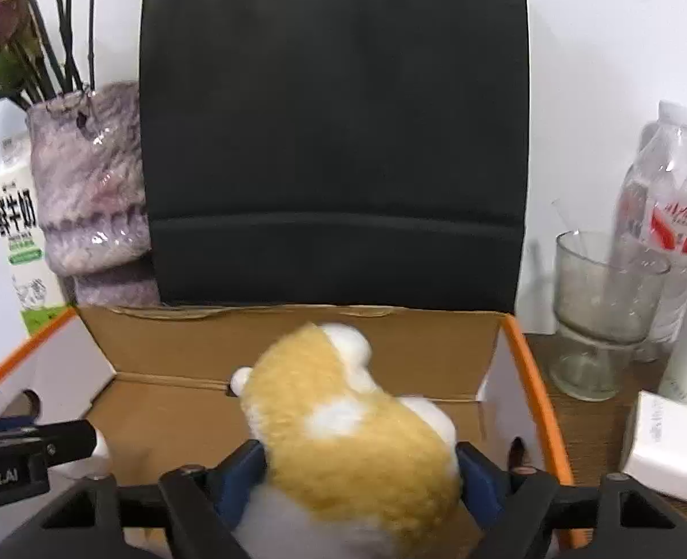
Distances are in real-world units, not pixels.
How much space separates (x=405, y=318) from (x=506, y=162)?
111 mm

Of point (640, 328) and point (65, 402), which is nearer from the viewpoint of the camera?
point (640, 328)

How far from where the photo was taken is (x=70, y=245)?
29.1 cm

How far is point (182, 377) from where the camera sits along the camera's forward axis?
31.1 centimetres

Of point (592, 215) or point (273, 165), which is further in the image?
point (592, 215)

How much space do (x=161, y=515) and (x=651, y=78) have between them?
16.86 inches

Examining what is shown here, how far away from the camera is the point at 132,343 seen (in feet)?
1.004

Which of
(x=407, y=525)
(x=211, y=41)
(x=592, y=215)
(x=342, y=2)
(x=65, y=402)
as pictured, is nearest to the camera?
(x=407, y=525)

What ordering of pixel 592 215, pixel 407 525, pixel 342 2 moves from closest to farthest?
pixel 407 525 → pixel 342 2 → pixel 592 215

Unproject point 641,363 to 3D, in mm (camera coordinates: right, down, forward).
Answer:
(260, 63, 299)

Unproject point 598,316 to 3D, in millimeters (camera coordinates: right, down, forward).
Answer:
(167, 19, 243)

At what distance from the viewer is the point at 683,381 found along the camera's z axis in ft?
0.721

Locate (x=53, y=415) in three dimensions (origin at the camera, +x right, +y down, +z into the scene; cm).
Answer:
(-21.7, 9.0, 24.9)

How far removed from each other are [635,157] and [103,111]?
1.419 ft

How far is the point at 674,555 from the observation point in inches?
1.63

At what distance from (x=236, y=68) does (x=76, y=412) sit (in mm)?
272

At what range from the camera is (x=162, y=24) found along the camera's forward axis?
9.40 inches

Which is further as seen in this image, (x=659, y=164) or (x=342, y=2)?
(x=659, y=164)

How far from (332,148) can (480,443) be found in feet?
0.658

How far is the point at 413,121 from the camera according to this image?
230mm

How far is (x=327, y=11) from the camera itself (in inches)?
8.74

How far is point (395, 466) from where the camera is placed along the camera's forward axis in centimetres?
10.6
